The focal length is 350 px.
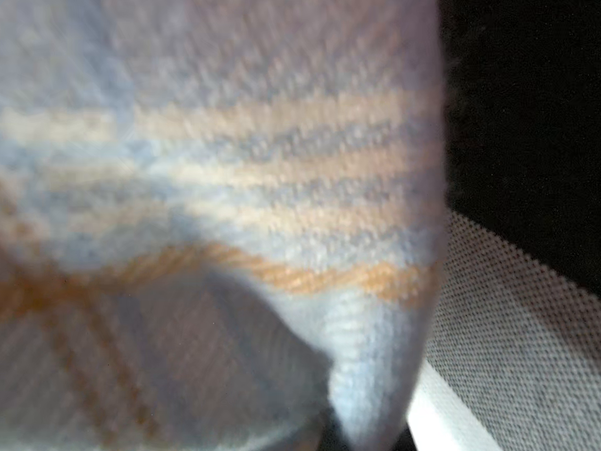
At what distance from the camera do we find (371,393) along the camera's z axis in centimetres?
8.5

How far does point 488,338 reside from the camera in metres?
0.114

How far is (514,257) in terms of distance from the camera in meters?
0.096

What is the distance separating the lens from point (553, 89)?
0.073 meters

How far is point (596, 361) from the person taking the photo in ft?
0.261

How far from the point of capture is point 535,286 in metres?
0.091

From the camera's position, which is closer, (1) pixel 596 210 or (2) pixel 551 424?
(1) pixel 596 210

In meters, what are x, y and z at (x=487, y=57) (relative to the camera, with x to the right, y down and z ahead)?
(0.052, -0.043, 0.087)

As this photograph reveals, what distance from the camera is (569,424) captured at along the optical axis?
0.092 meters

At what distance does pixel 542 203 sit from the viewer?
83 mm

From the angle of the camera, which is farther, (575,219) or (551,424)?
(551,424)

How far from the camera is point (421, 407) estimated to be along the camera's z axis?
0.553 ft

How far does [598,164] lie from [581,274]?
26 millimetres

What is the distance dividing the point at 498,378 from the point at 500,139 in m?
0.076

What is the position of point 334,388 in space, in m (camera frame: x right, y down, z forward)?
(0.009, 0.038, 0.093)

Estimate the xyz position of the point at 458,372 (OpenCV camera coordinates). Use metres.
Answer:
(0.063, 0.054, 0.136)

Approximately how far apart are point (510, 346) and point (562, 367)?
1.7 cm

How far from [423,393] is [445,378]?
24 mm

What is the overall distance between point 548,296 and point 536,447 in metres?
0.051
